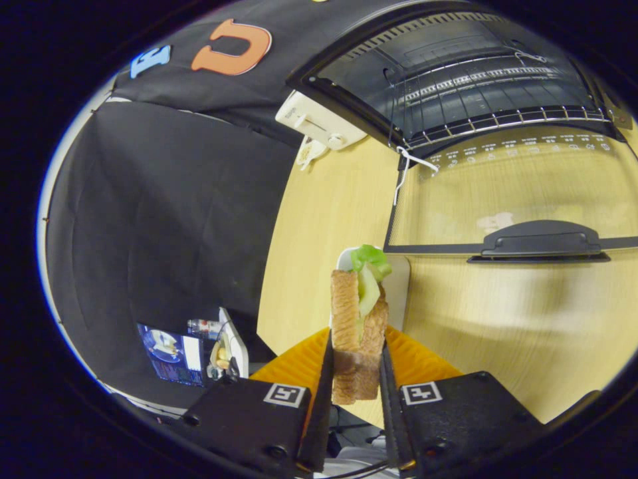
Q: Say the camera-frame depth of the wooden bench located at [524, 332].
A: 8 centimeters
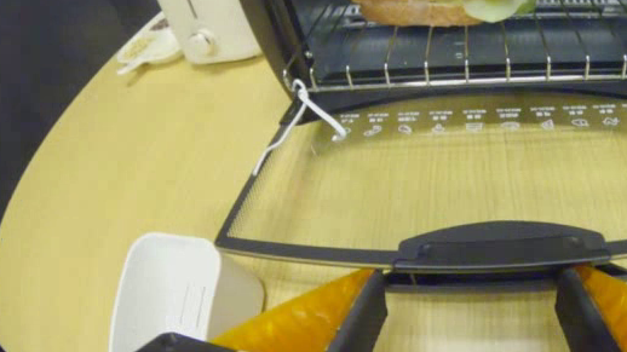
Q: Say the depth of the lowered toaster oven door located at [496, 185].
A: 19 centimeters
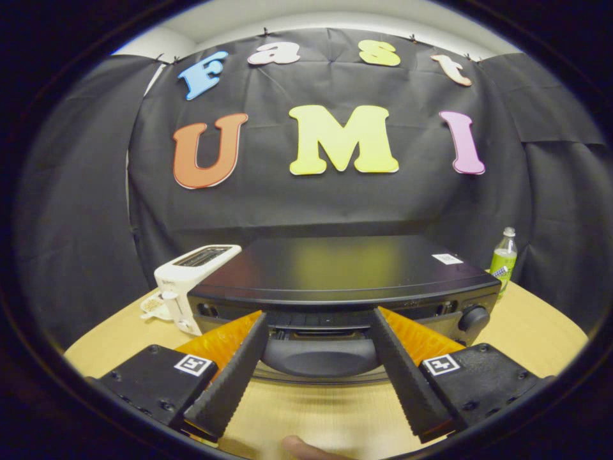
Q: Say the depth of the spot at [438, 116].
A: 54 centimeters
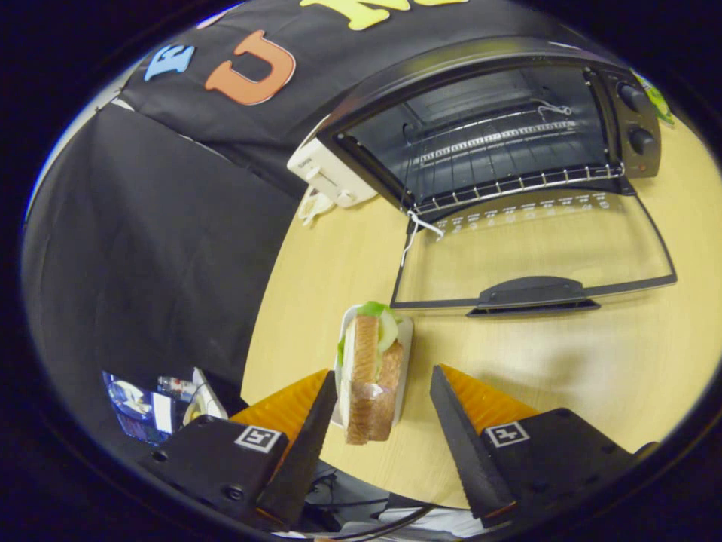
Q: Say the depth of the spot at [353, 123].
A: 17 centimeters
